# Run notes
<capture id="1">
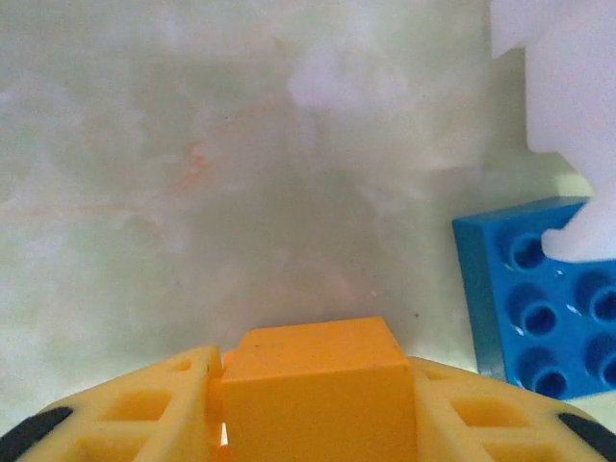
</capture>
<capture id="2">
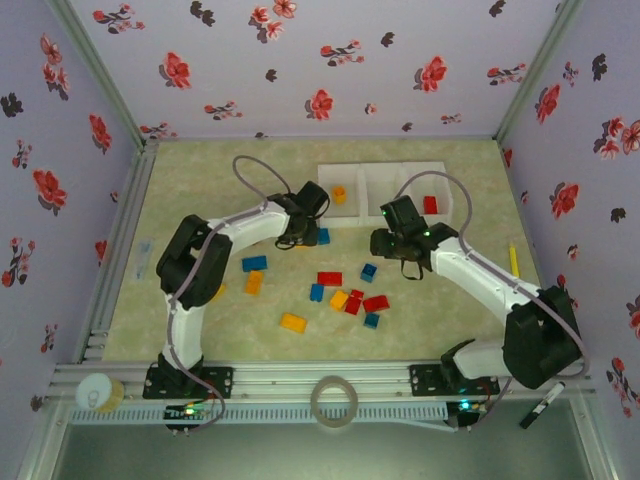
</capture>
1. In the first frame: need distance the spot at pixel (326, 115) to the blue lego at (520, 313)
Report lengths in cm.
7.0 centimetres
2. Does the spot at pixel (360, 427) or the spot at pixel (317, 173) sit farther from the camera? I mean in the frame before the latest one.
the spot at pixel (317, 173)
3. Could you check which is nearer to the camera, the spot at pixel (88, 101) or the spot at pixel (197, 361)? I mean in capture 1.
the spot at pixel (197, 361)
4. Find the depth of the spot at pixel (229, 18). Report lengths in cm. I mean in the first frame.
10.2 centimetres
